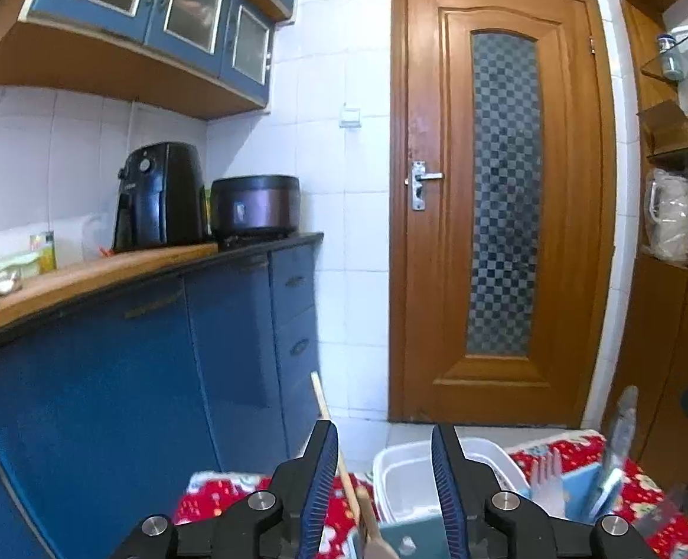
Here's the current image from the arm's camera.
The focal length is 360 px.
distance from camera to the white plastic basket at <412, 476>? 32.0 cm
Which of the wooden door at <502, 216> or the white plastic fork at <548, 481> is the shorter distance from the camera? the white plastic fork
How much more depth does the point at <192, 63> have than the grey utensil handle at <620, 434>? 67.1 cm
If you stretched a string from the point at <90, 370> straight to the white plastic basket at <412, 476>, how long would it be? 45.7 cm
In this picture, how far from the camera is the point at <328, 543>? 28.7 cm
